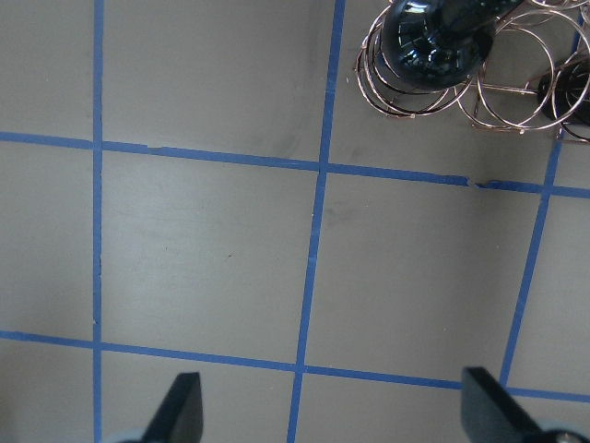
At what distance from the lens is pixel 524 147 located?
44.2 centimetres

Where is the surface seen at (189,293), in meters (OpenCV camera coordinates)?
(-0.129, 0.087, 0.494)

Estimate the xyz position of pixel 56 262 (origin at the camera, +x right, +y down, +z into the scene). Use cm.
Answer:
(-28.3, 5.1, 49.3)

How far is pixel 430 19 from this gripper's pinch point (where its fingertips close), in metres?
0.207

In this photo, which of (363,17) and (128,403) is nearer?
(363,17)

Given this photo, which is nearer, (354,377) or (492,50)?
(492,50)

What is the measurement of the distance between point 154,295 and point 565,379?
49.1 cm

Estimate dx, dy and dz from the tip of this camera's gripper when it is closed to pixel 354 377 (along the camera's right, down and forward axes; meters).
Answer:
(0.054, 0.128, 0.348)

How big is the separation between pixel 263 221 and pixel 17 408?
1.325 feet

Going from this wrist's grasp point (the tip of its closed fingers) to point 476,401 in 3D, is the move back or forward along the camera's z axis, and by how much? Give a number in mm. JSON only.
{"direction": "back", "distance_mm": 26}

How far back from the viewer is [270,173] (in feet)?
1.509

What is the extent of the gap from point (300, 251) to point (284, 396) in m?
0.184

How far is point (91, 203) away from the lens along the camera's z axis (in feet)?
1.561

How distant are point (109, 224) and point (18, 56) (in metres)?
0.198

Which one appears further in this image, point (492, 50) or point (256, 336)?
point (256, 336)

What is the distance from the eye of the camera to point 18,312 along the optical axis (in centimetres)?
50.9

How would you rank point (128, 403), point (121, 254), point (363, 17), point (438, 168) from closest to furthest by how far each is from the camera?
point (363, 17)
point (438, 168)
point (121, 254)
point (128, 403)

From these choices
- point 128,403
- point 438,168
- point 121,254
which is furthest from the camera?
point 128,403

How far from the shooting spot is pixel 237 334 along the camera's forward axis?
19.78 inches

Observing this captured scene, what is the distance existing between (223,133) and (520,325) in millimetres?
395

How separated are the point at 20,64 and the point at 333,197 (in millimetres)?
360

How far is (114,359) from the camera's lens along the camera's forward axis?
51.7cm

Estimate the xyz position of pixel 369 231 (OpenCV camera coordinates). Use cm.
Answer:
(7.6, 1.4, 46.9)

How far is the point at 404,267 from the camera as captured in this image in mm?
475

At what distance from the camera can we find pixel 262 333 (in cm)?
50.1

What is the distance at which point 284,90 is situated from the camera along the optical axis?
441mm

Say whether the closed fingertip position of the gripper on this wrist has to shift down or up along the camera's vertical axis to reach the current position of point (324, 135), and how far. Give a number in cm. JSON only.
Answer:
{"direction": "up", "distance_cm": 14.8}
